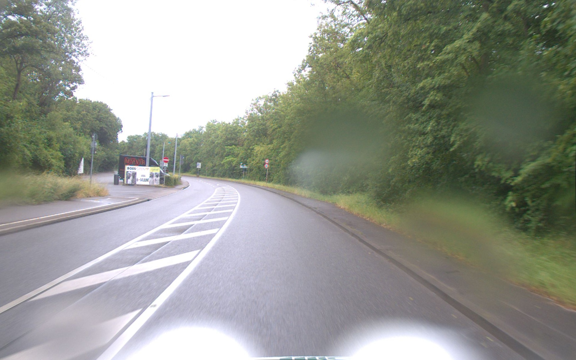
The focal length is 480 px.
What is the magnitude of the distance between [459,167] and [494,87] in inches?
104

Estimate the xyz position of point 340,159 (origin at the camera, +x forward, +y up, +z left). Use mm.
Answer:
(30156, 1058, -2960)

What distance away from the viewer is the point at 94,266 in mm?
8169

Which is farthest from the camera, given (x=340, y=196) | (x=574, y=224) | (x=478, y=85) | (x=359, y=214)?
(x=340, y=196)

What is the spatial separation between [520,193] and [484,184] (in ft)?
6.51

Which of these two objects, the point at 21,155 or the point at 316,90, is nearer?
the point at 21,155

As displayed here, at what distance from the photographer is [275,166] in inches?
2728

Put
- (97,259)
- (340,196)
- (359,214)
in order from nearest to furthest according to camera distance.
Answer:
(97,259), (359,214), (340,196)

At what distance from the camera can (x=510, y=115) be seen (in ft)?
39.3

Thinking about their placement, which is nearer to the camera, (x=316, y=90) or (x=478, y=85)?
(x=478, y=85)

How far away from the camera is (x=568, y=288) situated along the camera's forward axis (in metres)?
6.08

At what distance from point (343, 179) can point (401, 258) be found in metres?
22.0

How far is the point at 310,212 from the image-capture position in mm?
21545

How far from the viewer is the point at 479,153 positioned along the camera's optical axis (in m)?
13.4

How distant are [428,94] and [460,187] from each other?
11.5 feet

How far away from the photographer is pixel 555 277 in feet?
21.2

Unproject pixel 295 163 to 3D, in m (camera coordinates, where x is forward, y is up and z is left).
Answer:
(52.94, 1.47, -0.28)

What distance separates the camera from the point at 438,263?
8441mm

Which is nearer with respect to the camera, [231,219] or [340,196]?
[231,219]

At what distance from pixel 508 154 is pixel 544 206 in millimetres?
1754

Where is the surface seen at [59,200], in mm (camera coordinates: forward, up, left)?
(22347, -1025, 10744)

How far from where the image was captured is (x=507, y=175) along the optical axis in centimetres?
1373

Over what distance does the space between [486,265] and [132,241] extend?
7.76 metres
